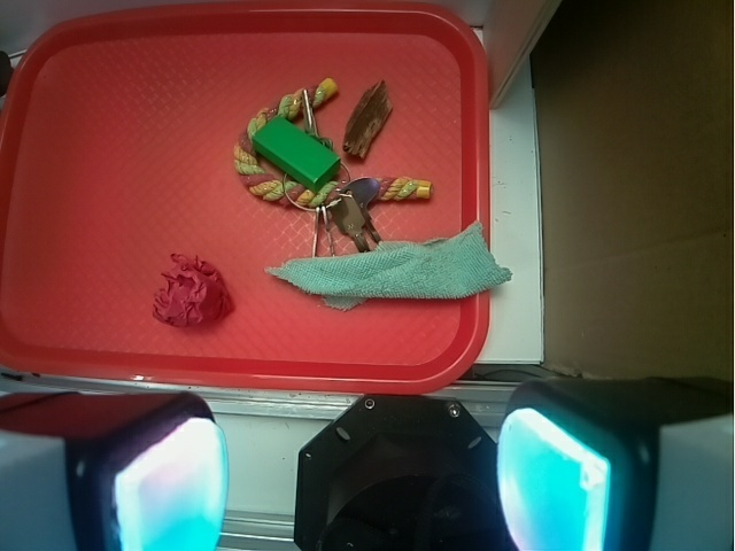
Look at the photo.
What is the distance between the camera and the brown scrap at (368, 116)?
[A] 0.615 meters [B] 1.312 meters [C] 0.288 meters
[C]
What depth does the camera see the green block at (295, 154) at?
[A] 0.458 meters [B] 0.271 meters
[B]
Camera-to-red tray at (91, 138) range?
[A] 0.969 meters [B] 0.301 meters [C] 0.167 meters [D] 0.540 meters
[B]
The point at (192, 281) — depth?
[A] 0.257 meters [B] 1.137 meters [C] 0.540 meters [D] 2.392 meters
[A]
